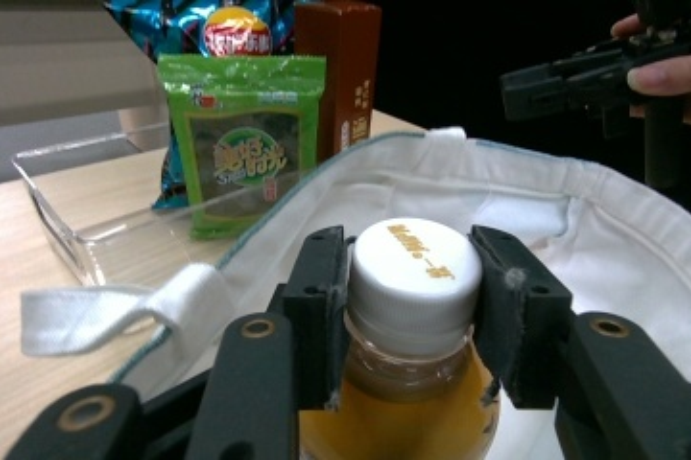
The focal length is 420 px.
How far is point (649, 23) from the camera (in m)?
0.274
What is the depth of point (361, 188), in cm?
24.7
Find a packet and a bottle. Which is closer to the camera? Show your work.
Packet: pixel (242, 98), depth ≈ 30.1 cm
Bottle: pixel (415, 414), depth ≈ 8.5 cm
Compare the depths: 8.5 < 30.1
Closer to the camera: bottle
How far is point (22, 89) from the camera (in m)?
1.270
